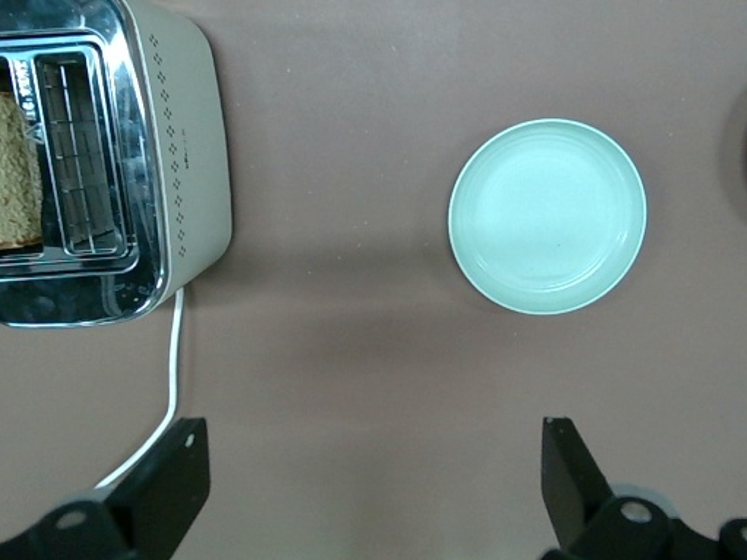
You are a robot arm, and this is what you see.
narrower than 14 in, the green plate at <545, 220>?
Yes.
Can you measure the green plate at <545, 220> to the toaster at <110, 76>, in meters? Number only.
0.408
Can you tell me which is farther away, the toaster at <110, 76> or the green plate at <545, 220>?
green plate
